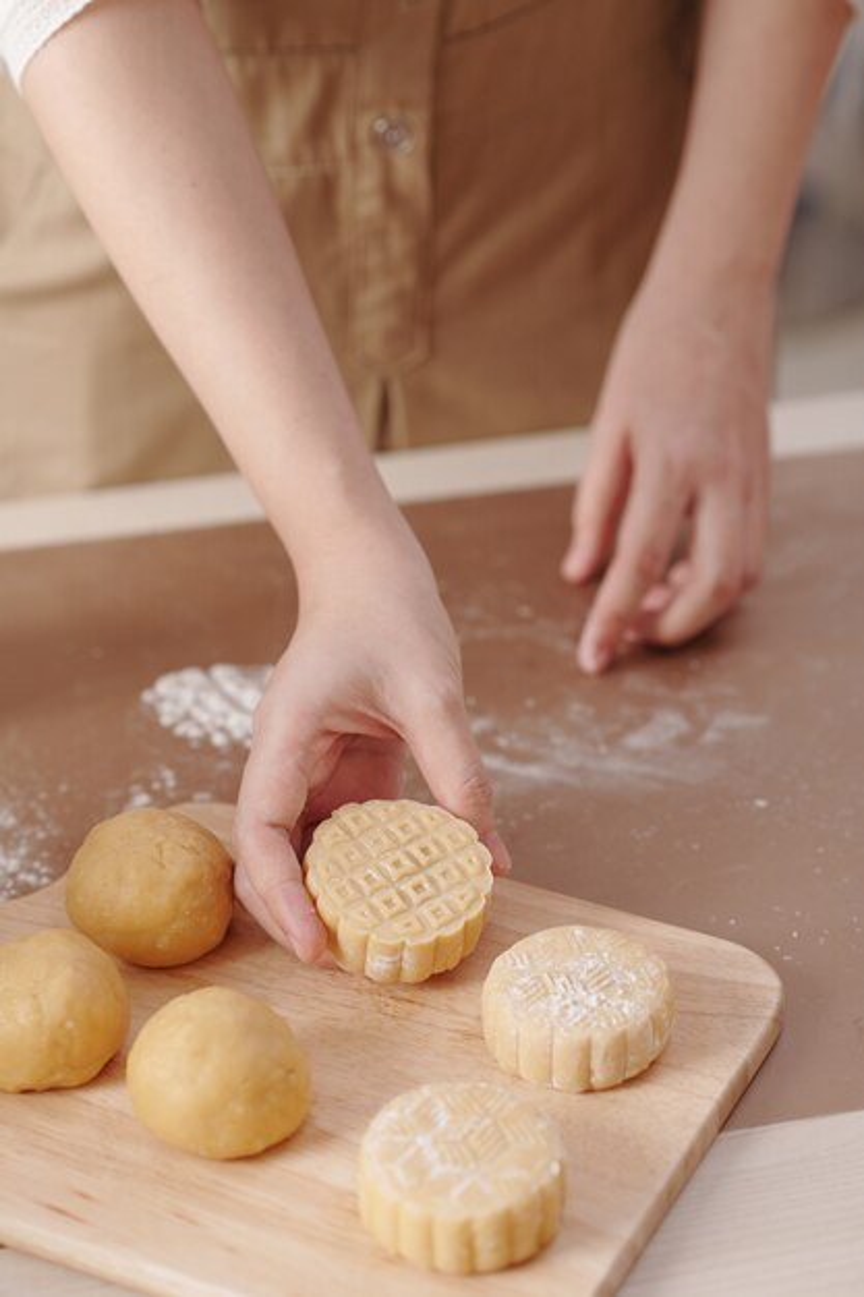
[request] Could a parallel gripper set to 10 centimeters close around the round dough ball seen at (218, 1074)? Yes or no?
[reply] Yes
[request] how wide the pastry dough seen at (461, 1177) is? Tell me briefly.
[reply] Around 6.2 centimeters, I'd say.
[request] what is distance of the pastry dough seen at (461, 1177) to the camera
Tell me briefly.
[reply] 87.6 centimeters, roughly.
